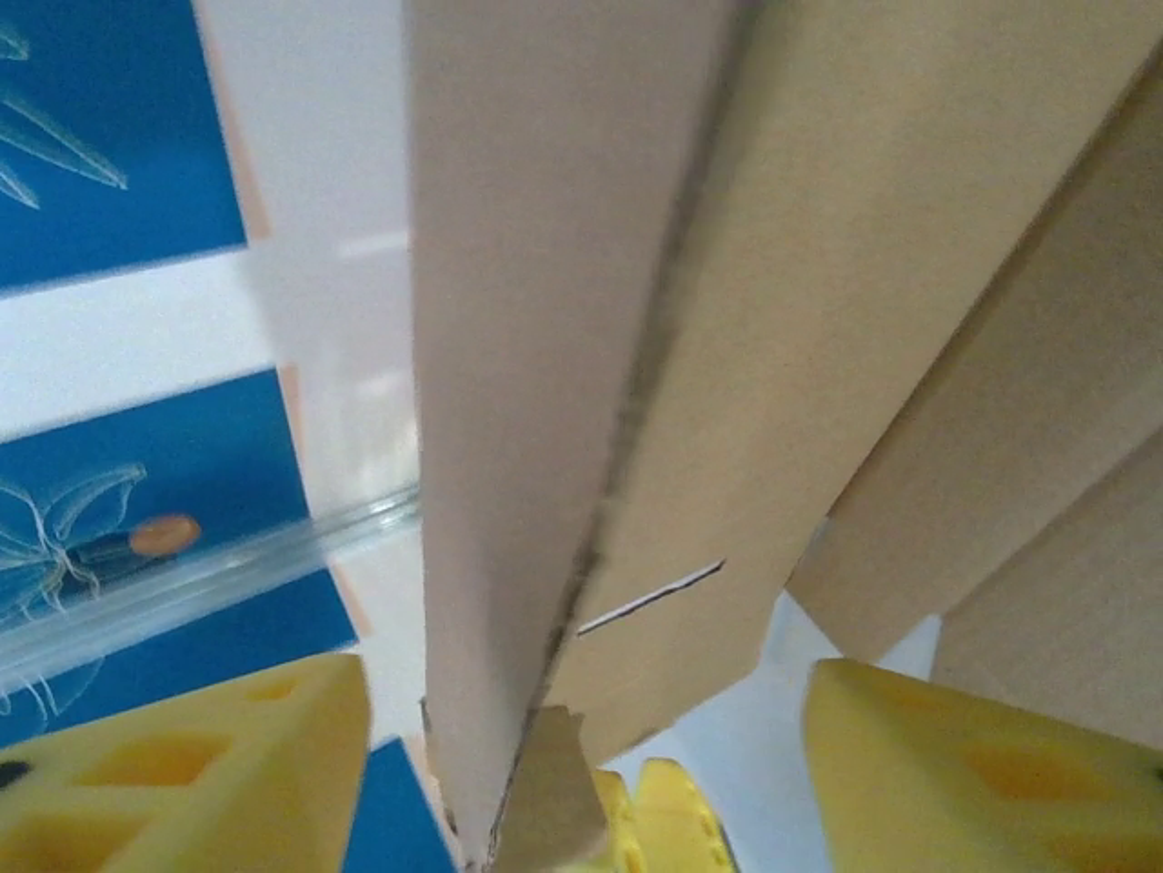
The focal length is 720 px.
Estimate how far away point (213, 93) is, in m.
0.409
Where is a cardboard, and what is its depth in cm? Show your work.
Position in the image: (1040, 399)
Edges: (963, 331), (1129, 451)
Apparent span = √((1129 − 963)² + (451 − 331)²) = 205 px
Actual span ≈ 4.9 cm
Distance from the camera = focal length × actual span / apparent span = 720 × 4.9 / 205 = 17.2 cm
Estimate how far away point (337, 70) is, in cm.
43.4
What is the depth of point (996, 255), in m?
0.185
